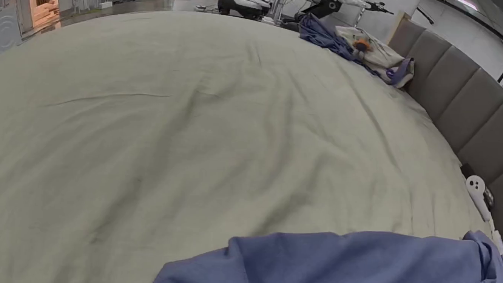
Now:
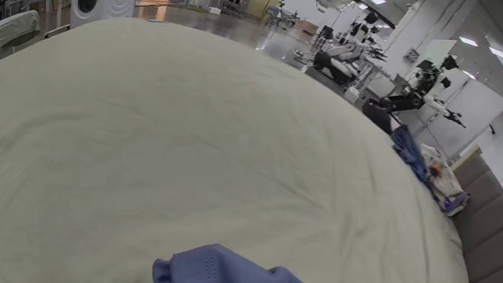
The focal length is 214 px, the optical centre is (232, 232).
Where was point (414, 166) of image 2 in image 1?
[333, 47]
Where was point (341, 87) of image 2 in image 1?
[255, 22]
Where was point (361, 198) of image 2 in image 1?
[226, 69]
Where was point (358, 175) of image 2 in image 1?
[224, 54]
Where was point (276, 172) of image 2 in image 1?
[81, 90]
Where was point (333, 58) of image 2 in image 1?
out of view
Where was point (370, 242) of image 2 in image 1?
[240, 102]
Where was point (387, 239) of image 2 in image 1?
[282, 98]
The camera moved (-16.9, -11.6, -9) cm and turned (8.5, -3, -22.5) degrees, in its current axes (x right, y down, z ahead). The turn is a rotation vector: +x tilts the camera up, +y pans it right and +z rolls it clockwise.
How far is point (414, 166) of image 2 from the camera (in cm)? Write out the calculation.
In image 1: (333, 47)
Lens distortion: too large to triangulate
Estimated depth ≈ 69.7 cm
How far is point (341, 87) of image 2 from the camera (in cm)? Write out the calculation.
In image 1: (255, 22)
Lens distortion: too large to triangulate
Estimated depth ≈ 280.9 cm
